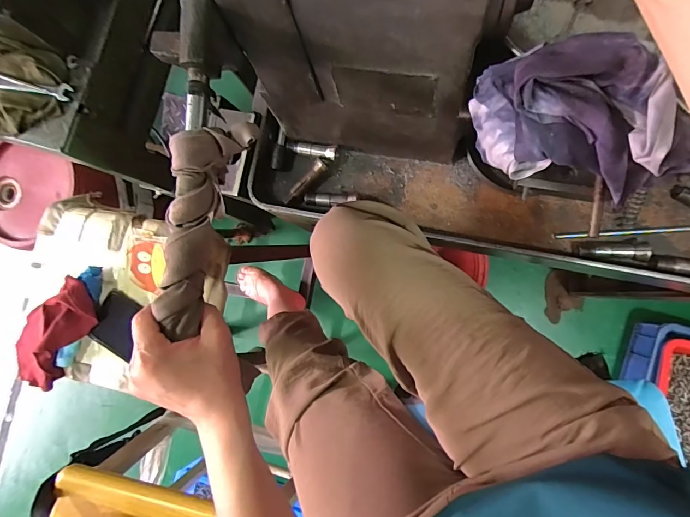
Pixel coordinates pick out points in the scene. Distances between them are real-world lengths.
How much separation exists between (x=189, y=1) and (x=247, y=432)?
1.122 ft

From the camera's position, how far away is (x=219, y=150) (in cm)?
32.8

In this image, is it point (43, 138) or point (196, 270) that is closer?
point (196, 270)

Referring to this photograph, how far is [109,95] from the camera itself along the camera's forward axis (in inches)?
24.10

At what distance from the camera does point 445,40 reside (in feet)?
0.978

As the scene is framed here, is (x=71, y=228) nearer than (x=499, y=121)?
No

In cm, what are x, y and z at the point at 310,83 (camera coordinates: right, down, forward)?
(-3.3, -17.5, 39.2)

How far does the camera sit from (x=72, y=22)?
58.9 centimetres

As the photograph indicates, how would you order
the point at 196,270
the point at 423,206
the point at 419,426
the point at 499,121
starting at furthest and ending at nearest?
the point at 423,206
the point at 419,426
the point at 196,270
the point at 499,121

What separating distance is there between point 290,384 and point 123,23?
1.795 feet

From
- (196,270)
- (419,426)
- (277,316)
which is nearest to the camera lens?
(196,270)

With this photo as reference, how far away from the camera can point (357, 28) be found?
1.010ft

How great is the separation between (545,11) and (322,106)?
0.232 m

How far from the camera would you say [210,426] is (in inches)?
12.52

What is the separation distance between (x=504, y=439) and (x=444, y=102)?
0.316 m

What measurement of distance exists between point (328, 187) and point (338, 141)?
0.205 ft

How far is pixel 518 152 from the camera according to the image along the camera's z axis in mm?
287

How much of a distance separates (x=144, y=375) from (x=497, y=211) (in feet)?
1.390

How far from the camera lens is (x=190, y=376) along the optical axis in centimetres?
30.9

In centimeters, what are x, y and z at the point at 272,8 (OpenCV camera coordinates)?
(-5.5, -19.4, 30.8)

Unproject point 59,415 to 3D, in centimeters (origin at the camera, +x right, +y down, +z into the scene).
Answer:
(-95.3, 52.9, 138.6)

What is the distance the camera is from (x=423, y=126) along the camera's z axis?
1.411 feet

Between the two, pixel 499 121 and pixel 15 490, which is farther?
pixel 15 490
